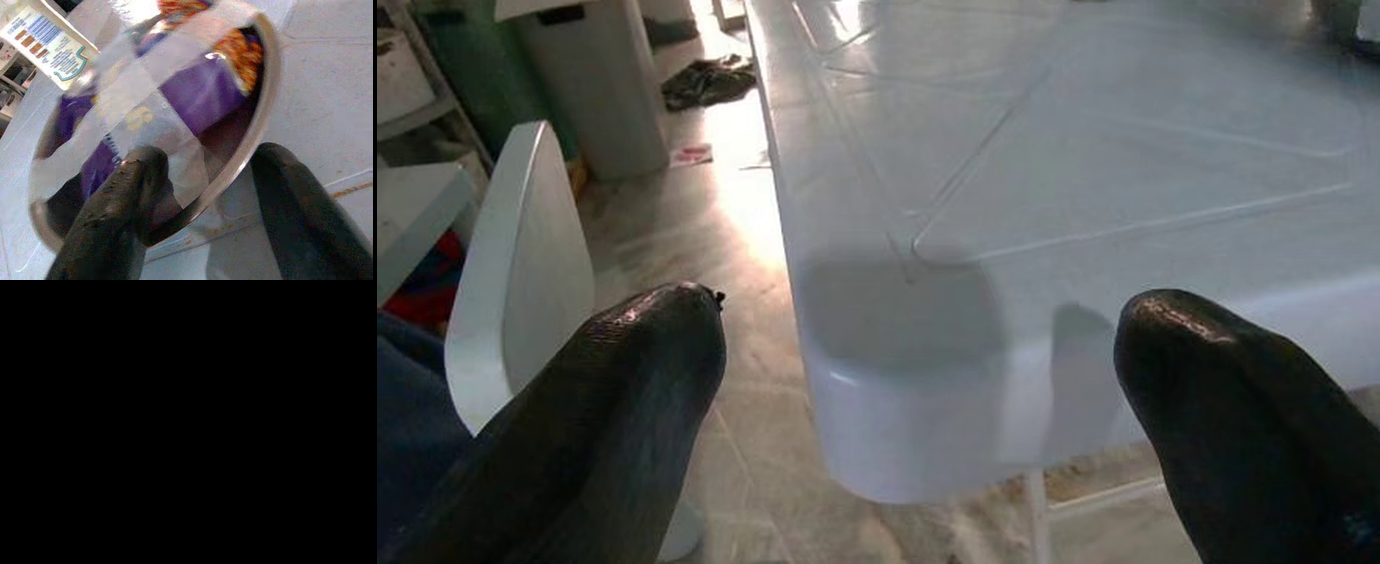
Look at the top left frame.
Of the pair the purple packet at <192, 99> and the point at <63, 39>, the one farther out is the point at <63, 39>.
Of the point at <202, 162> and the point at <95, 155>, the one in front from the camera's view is the point at <202, 162>.
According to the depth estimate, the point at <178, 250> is 10.6 centimetres from the camera.
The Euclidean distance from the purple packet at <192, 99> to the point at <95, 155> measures 5.9 centimetres.
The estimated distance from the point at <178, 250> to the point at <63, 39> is 21.8 centimetres.
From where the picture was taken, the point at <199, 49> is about 10.4 centimetres away.
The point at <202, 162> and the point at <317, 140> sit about 4.8 centimetres from each other.
